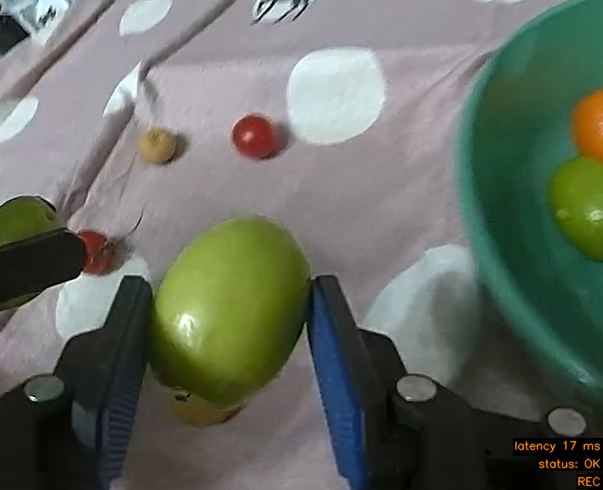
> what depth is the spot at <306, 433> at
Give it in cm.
20.0 centimeters
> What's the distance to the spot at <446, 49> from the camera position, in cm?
28.0 centimeters
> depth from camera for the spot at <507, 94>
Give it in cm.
20.3 centimeters
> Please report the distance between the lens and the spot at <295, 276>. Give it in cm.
11.6 centimeters
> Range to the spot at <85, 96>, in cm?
46.1 centimeters
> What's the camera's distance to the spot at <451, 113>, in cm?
26.6 centimeters
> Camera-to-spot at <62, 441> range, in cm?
7.4 centimeters
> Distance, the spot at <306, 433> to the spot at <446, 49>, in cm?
22.2 centimeters
